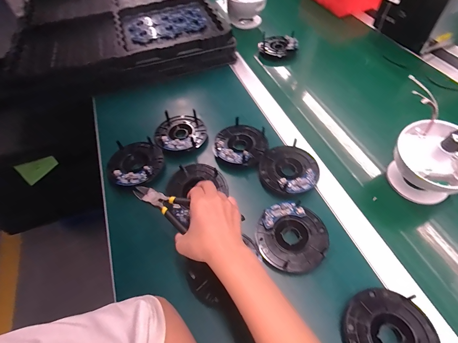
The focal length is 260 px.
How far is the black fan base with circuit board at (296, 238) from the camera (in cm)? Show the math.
Opposite edges: (254, 239), (329, 239)
Real size ~ 10.9 cm
Size in the image = 329 - 254 = 75 px
Distance = focal length * real size / size in the image = 260 * 10.9 / 75 = 37.8 cm
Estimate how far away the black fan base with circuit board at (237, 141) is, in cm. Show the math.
Opposite edges: (217, 133), (263, 153)
Real size ~ 9.4 cm
Size in the image = sqrt((263 - 217)**2 + (153 - 133)**2) = 50 px
Distance = focal length * real size / size in the image = 260 * 9.4 / 50 = 48.9 cm
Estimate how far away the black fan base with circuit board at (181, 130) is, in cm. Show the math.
Opposite edges: (153, 135), (208, 135)
Real size ~ 10.7 cm
Size in the image = 208 - 153 = 55 px
Distance = focal length * real size / size in the image = 260 * 10.7 / 55 = 50.6 cm
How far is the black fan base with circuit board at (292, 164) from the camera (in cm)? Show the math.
Opposite edges: (260, 181), (316, 161)
Real size ~ 10.2 cm
Size in the image = sqrt((316 - 260)**2 + (181 - 161)**2) = 59 px
Distance = focal length * real size / size in the image = 260 * 10.2 / 59 = 44.9 cm
